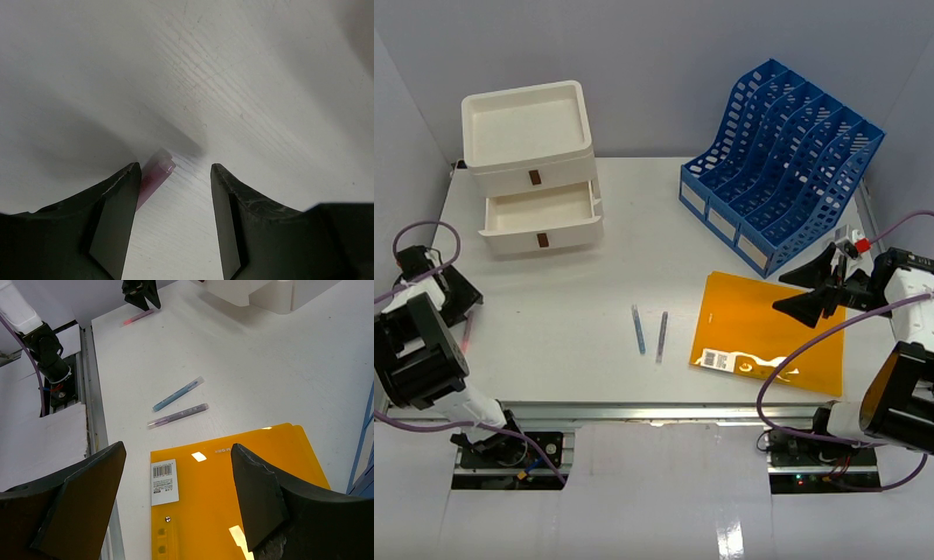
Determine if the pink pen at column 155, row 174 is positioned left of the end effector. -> Yes.
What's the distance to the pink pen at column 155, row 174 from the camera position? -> 15.0cm.
